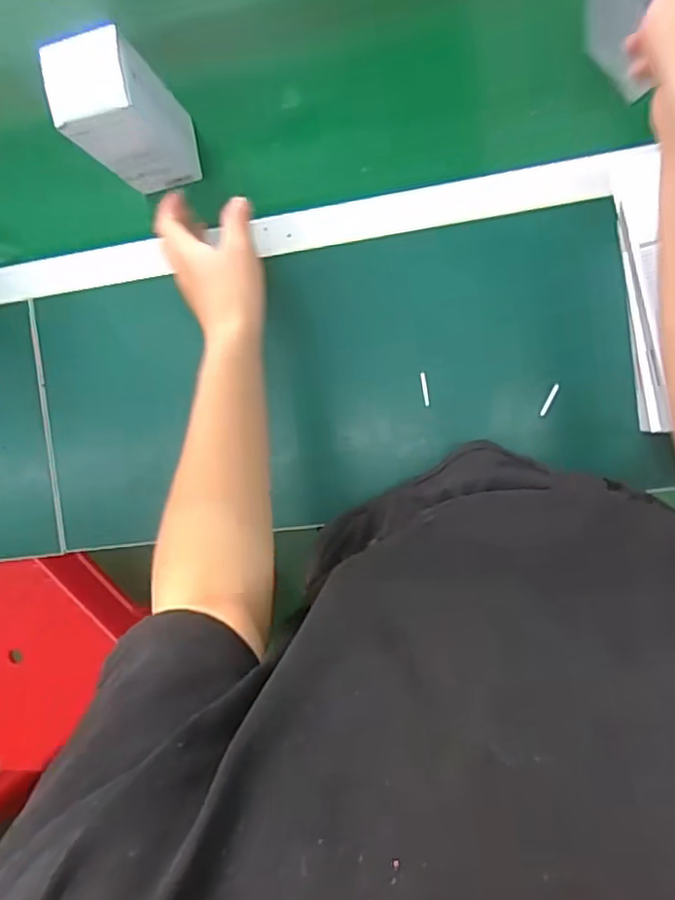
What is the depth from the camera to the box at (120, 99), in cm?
60.6
